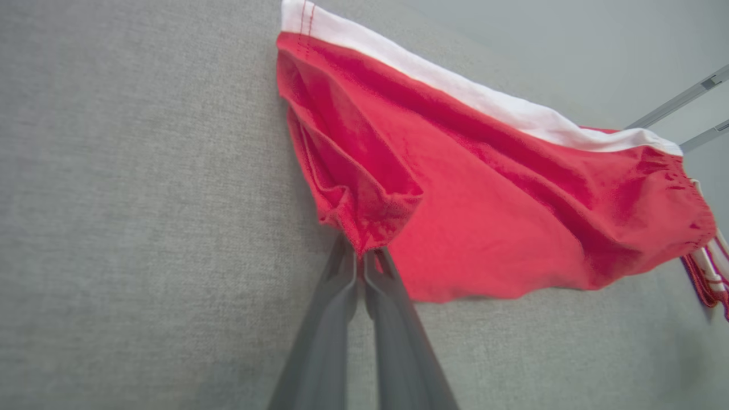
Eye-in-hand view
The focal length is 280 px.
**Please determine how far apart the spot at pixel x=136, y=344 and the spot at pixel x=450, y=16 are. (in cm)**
roughly 68.3 cm

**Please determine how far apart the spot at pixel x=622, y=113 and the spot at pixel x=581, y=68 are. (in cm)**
roughly 28.8 cm

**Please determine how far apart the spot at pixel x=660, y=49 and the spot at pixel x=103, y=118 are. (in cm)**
roughly 102.8 cm

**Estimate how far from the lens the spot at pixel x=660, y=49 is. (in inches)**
About 24.7 in from the camera.

